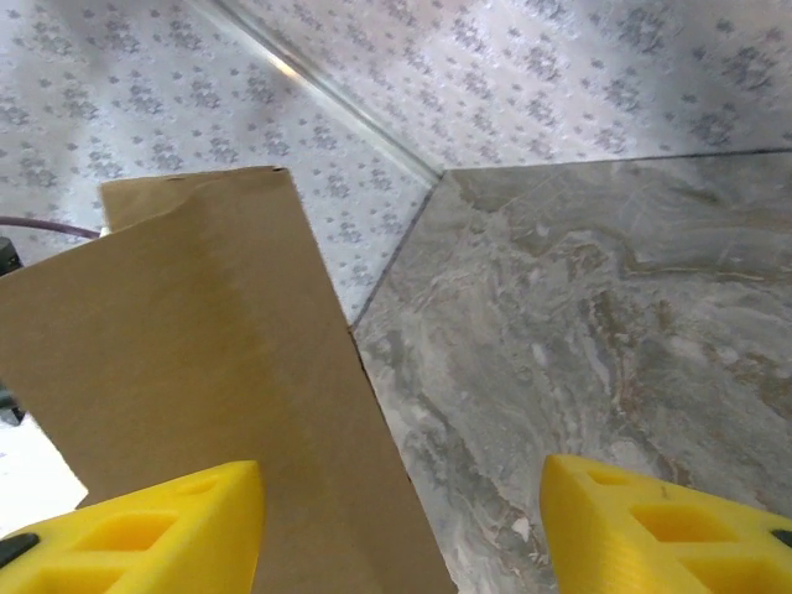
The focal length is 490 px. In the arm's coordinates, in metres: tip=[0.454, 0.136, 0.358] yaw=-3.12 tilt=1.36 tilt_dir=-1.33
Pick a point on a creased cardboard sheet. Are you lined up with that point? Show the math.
Creased cardboard sheet: pixel (212, 359)
Spot straight below the gripper: below the picture
Offset right in the picture ≈ -0.011 m
Offset up in the picture ≈ 0.015 m
Picture right, in the arm's axes = (cos(yaw), sin(yaw)) = (cos(-3.12), sin(-3.12)) = (-1.000, -0.022)
Picture up, in the arm's axes = (-sin(yaw), cos(yaw)) = (0.022, -1.000)
Move = offset right × picture right + offset up × picture up = -0.011 × (-1.000, -0.022) + 0.015 × (0.022, -1.000) = (0.011, -0.015) m
Goal = tip + move = (0.454, 0.136) + (0.011, -0.015) = (0.465, 0.121) m
Length of the move = √(0.011² + (-0.015)²) = 0.019 m
Lined up (within 0.02 m)? 0.019 < 0.02, so yes
